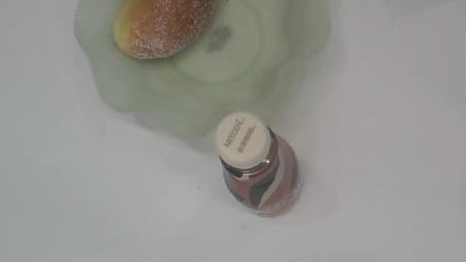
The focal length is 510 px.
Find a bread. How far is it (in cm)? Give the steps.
Position in the image: (166, 10)
Edges: (123, 5), (215, 5)
Span in pixels = 215 − 123 = 92 px
True span ≈ 8.0 cm
Distance = focal length × true span / span in pixels = 510 × 8.0 / 92 = 44.3 cm
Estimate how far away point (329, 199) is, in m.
0.447
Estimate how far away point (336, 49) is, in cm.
47.0
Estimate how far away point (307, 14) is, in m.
0.441
